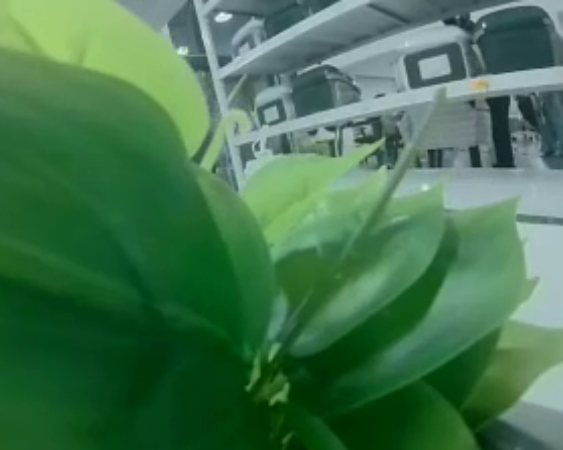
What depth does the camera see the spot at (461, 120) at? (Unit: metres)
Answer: Roughly 2.383 m.
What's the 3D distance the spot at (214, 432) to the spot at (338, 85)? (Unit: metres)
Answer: Roughly 1.579 m.
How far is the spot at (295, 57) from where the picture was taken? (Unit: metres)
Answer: Roughly 1.667 m.
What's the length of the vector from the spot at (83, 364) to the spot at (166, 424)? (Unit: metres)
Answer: Roughly 0.024 m.
